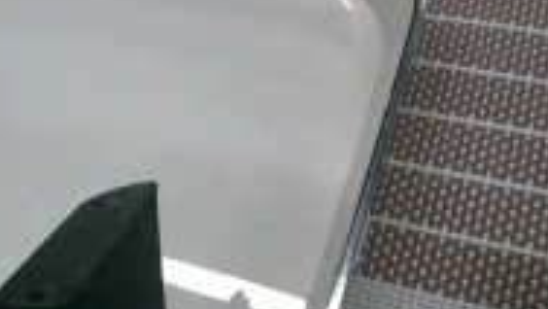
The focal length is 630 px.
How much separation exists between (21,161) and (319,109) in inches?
2.75

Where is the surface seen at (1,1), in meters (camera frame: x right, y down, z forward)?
(-0.073, -0.041, 0.177)

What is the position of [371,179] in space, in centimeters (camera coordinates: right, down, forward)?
(1.8, 0.5, 11.3)

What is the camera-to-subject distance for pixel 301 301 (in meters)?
0.119

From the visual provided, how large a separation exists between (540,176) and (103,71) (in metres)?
0.103

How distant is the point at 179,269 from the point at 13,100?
2.57 inches

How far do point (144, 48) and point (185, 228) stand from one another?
0.165 feet

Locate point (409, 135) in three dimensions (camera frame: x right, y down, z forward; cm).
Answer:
(2.8, -0.4, 13.0)

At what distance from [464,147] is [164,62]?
7.3 cm

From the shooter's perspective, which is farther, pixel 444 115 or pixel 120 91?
pixel 120 91

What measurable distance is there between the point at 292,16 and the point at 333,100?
2.6cm

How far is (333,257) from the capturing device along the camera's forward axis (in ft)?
0.398

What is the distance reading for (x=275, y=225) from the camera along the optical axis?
12.8 cm

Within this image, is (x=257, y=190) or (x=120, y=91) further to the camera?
(x=120, y=91)

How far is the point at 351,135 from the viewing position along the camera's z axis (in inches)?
5.24

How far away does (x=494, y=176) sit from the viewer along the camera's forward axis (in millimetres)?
122

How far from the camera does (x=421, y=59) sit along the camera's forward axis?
13.8 centimetres

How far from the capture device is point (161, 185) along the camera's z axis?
0.138 m

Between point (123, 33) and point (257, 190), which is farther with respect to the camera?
point (123, 33)

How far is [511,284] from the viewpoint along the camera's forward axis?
11.2 centimetres

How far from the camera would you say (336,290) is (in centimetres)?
8.9
